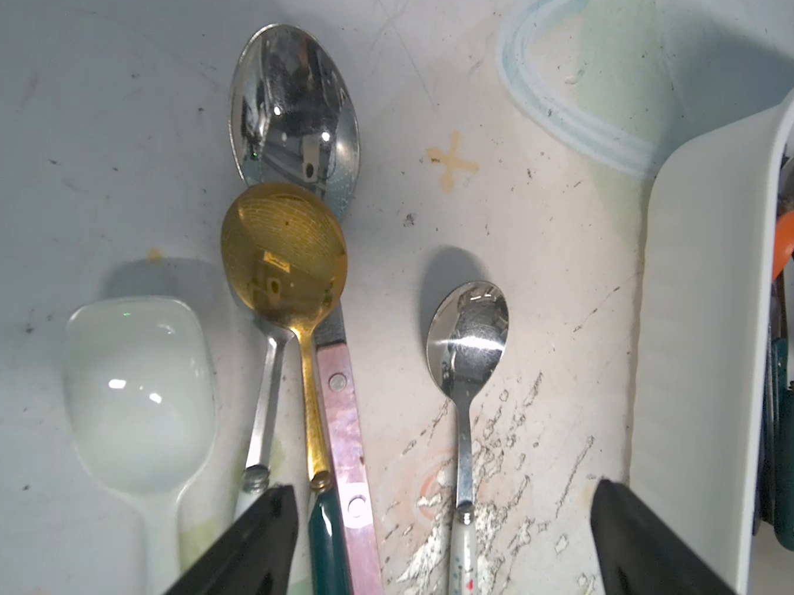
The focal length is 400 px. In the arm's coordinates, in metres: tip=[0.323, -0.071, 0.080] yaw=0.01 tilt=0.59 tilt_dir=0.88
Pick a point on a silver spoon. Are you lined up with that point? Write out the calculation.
Silver spoon: at (466, 338)
Spot straight below the gripper: (376, 391)
Gap right in the picture ≈ 0.029 m
Gap up in the picture ≈ 0.022 m
Picture right, in the arm's axes = (cos(yaw), sin(yaw)) = (cos(0.01), sin(0.01)) = (1.000, 0.010)
Picture up, in the arm's axes = (-sin(yaw), cos(yaw)) = (-0.010, 1.000)
Move = gap right × picture right + gap up × picture up = 0.029 × (1.000, 0.010) + 0.022 × (-0.010, 1.000) = (0.029, 0.022) m
Target = tip + move = (0.323, -0.071) + (0.029, 0.022) = (0.352, -0.049) m
Distance to move = √(0.029² + 0.022²) = 0.036 m
Lined up (within 0.02 m)? 0.036 ≥ 0.02, so no
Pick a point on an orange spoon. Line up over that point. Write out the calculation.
Orange spoon: at (788, 228)
Spot straight below the gripper: (376, 391)
Gap right in the picture ≈ 0.206 m
Gap up in the picture ≈ 0.063 m
Picture right, in the arm's axes = (cos(yaw), sin(yaw)) = (cos(0.01), sin(0.01)) = (1.000, 0.010)
Picture up, in the arm's axes = (-sin(yaw), cos(yaw)) = (-0.010, 1.000)
Move = gap right × picture right + gap up × picture up = 0.206 × (1.000, 0.010) + 0.063 × (-0.010, 1.000) = (0.205, 0.065) m
Target = tip + move = (0.323, -0.071) + (0.205, 0.065) = (0.528, -0.006) m
Distance to move = √(0.205² + 0.065²) = 0.215 m
Already lined up (within 0.02 m)? 0.215 ≥ 0.02, so no
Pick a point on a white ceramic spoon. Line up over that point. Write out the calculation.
White ceramic spoon: at (136, 363)
Spot straight below the gripper: (376, 391)
Gap right in the picture ≈ -0.075 m
Gap up in the picture ≈ 0.022 m
Picture right, in the arm's axes = (cos(yaw), sin(yaw)) = (cos(0.01), sin(0.01)) = (1.000, 0.010)
Picture up, in the arm's axes = (-sin(yaw), cos(yaw)) = (-0.010, 1.000)
Move = gap right × picture right + gap up × picture up = -0.075 × (1.000, 0.010) + 0.022 × (-0.010, 1.000) = (-0.075, 0.021) m
Target = tip + move = (0.323, -0.071) + (-0.075, 0.021) = (0.248, -0.050) m
Distance to move = √((-0.075)² + 0.021²) = 0.078 m
Already lined up (within 0.02 m)? 0.078 ≥ 0.02, so no
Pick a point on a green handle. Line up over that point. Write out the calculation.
Green handle: at (792, 471)
Spot straight below the gripper: (376, 391)
Gap right in the picture ≈ 0.232 m
Gap up in the picture ≈ -0.064 m
Picture right, in the arm's axes = (cos(yaw), sin(yaw)) = (cos(0.01), sin(0.01)) = (1.000, 0.010)
Picture up, in the arm's axes = (-sin(yaw), cos(yaw)) = (-0.010, 1.000)
Move = gap right × picture right + gap up × picture up = 0.232 × (1.000, 0.010) + (-0.064) × (-0.010, 1.000) = (0.233, -0.062) m
Target = tip + move = (0.323, -0.071) + (0.233, -0.062) = (0.556, -0.133) m
Distance to move = √(0.233² + (-0.062)²) = 0.241 m
Already lined up (within 0.02 m)? 0.241 ≥ 0.02, so no
